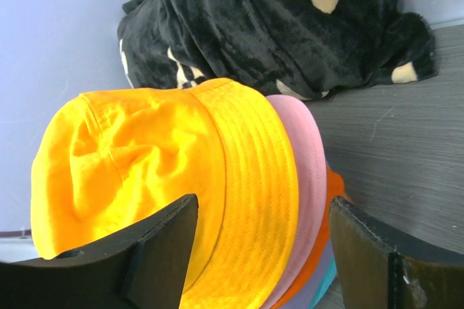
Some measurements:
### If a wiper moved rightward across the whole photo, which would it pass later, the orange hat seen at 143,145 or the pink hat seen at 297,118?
the pink hat

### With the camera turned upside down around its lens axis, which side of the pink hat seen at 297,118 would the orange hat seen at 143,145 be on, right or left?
right

